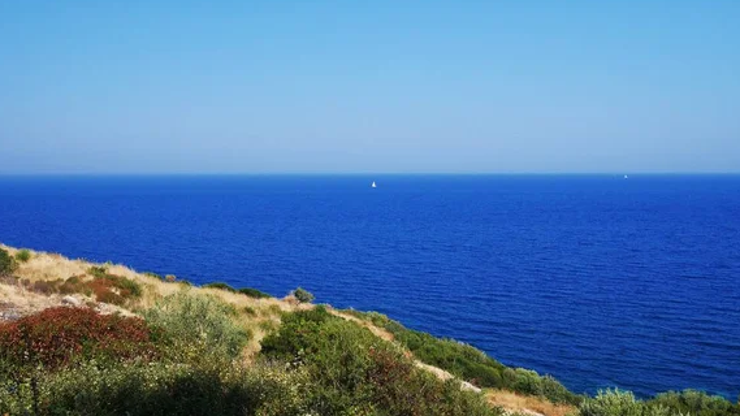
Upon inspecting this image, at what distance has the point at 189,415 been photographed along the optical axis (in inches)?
381

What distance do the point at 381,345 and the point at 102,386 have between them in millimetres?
5825

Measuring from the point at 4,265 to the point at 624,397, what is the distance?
26.8 meters

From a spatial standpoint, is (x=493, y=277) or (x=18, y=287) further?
(x=493, y=277)

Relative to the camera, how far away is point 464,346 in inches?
1244

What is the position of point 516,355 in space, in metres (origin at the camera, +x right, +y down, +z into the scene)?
(10.57, 10.63, 38.93)

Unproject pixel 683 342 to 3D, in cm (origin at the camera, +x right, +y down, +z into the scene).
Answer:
(2311, 993, 3983)

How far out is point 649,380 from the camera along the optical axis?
3386cm

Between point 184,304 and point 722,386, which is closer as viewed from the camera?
point 184,304

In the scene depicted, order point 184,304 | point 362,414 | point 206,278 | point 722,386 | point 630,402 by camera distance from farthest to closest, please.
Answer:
1. point 206,278
2. point 722,386
3. point 184,304
4. point 630,402
5. point 362,414

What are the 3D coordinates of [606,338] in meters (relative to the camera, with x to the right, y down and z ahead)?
(18.27, 10.10, 41.73)

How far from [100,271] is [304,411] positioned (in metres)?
21.3

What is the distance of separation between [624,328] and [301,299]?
2631 cm

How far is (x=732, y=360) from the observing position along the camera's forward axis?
3619cm

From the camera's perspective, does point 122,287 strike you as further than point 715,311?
No

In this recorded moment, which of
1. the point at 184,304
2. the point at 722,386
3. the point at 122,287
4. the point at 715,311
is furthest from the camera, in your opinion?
the point at 715,311

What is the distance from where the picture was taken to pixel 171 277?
3605 cm

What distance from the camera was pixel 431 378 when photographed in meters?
11.8

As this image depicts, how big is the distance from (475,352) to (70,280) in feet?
66.3

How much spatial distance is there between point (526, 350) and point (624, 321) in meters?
11.6

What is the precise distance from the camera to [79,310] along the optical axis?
45.3 ft

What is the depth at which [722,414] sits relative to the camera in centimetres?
1369

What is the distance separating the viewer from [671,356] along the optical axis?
122 ft
